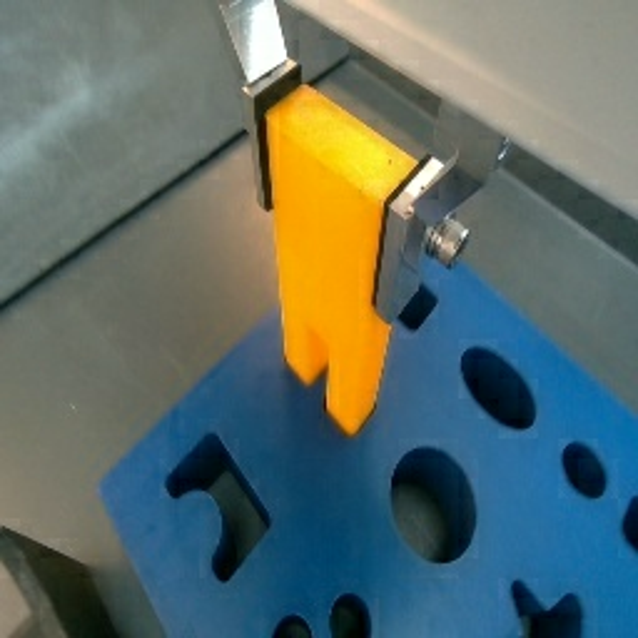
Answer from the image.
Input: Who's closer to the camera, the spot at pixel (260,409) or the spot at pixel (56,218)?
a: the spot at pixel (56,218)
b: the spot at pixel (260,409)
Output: b: the spot at pixel (260,409)
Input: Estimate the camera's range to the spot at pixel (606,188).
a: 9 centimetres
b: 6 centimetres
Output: b: 6 centimetres
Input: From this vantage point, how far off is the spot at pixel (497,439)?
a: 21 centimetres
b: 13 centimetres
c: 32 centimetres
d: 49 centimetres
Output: a: 21 centimetres
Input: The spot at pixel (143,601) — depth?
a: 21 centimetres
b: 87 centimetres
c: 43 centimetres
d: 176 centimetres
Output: a: 21 centimetres
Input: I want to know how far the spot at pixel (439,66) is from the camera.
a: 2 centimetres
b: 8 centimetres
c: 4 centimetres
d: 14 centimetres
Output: b: 8 centimetres
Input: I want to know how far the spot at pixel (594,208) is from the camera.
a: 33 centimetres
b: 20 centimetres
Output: a: 33 centimetres
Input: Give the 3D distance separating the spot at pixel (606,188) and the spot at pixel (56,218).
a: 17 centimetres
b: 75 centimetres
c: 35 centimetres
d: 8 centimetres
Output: c: 35 centimetres
